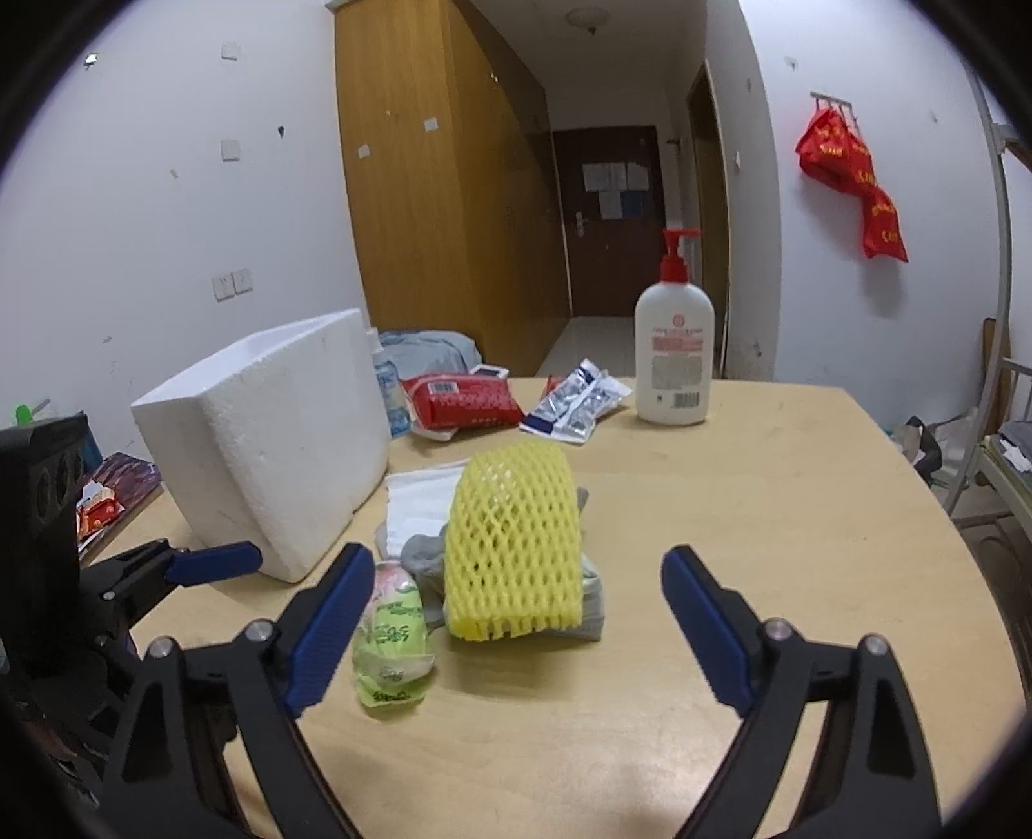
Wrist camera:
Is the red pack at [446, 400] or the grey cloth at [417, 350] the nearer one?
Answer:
The red pack is in front.
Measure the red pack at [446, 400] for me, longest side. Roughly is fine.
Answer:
Estimated 11 cm.
